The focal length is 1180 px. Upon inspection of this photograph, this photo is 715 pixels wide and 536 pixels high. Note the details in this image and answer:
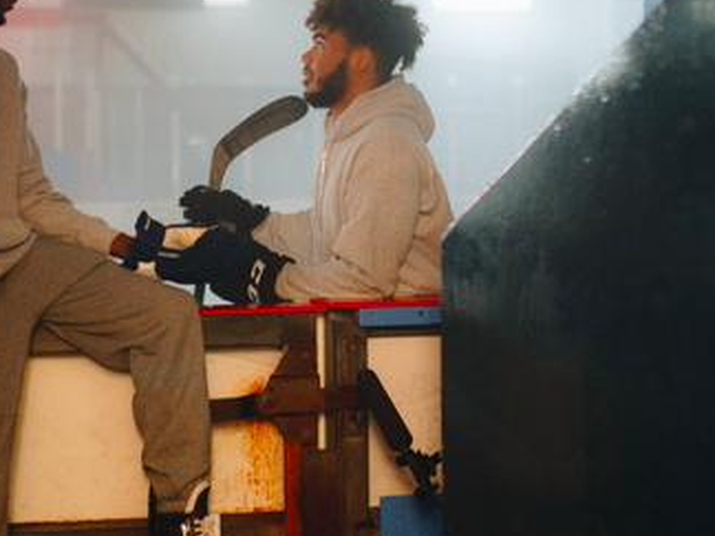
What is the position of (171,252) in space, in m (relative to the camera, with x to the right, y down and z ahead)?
(-0.49, -0.04, 3.12)

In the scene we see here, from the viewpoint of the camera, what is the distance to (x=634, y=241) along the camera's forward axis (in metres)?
1.23

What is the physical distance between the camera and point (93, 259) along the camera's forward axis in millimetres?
2698

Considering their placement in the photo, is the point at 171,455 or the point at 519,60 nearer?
the point at 171,455

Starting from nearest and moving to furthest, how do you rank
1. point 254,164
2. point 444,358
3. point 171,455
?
point 444,358 < point 171,455 < point 254,164

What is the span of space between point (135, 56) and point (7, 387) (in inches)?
475

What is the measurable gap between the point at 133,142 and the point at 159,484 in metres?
12.0

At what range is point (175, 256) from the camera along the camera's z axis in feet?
10.2

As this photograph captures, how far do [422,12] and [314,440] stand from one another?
46.1 ft

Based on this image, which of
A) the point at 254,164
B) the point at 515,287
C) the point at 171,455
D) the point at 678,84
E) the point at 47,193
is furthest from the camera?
the point at 254,164

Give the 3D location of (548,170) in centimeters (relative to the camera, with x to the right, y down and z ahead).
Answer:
(24, -12, 147)

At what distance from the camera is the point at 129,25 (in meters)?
14.1

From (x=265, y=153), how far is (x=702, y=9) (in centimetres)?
1355

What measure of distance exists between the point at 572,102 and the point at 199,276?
1798 mm

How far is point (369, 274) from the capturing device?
305 cm

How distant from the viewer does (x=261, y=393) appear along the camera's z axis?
264 cm

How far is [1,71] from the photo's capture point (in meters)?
2.78

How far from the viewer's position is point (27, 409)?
2559 millimetres

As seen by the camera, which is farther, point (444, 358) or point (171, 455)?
point (171, 455)

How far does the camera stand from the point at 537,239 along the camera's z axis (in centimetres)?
149

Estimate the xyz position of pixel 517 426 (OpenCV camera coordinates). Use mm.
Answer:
(209, 207, 1577)

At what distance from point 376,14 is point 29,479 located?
1795mm

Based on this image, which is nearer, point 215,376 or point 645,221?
point 645,221
